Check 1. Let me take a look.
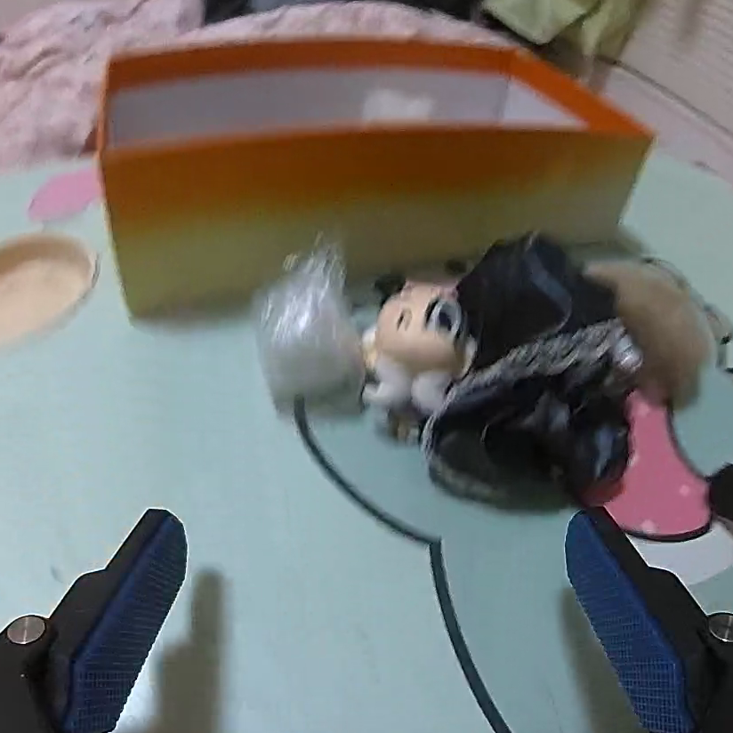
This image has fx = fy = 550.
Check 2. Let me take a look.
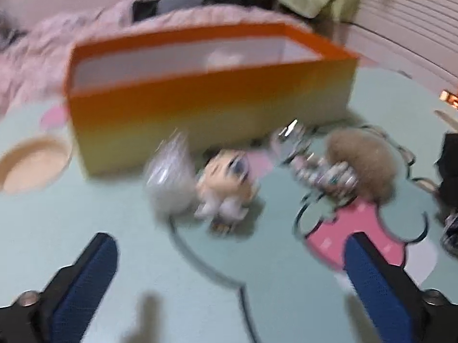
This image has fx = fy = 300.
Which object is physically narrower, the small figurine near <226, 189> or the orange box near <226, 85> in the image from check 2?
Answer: The small figurine.
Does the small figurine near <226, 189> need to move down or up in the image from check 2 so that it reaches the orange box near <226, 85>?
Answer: Up.
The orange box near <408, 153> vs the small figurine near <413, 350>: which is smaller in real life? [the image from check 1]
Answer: The small figurine.
